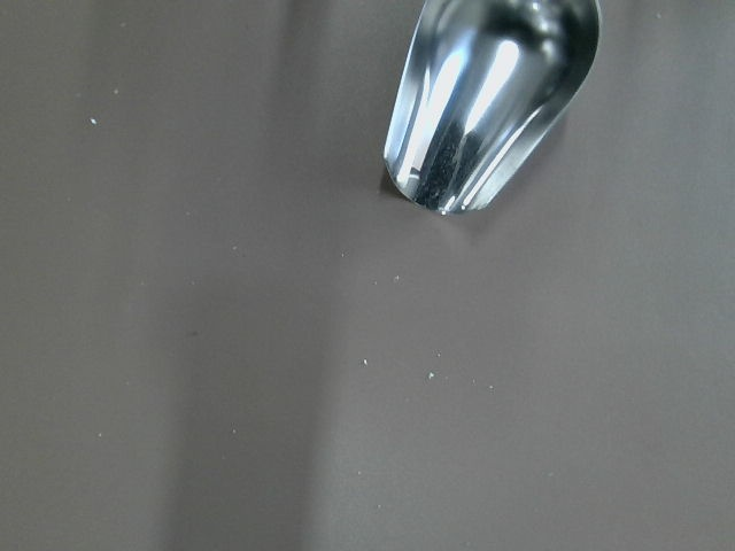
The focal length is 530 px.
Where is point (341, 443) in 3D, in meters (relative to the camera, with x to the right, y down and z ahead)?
(-0.017, 0.103, 0.323)

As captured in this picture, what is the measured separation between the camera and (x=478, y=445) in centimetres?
32.1

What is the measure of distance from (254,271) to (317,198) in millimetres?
59

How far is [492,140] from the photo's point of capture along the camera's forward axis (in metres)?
0.299

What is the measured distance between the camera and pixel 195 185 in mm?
328

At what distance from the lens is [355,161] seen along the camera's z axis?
0.325 metres

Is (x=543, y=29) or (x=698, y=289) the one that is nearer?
(x=543, y=29)

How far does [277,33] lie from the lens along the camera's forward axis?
0.328m

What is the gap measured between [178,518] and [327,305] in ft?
0.522

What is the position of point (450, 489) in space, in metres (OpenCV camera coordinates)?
(0.049, 0.130, 0.321)

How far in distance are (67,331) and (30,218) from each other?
0.074 meters

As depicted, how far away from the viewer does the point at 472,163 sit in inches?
11.89

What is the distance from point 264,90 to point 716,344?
1.030 ft

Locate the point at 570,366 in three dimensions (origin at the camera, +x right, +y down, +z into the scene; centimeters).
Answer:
(12.1, 5.6, 32.0)

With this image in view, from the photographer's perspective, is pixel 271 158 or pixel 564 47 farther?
pixel 271 158

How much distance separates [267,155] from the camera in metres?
0.327

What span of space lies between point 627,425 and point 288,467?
0.206m

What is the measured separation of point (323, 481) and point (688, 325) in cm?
23.9

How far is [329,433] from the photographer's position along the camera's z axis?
32.3 centimetres

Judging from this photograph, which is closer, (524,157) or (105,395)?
(524,157)

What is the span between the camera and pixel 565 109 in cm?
29.3
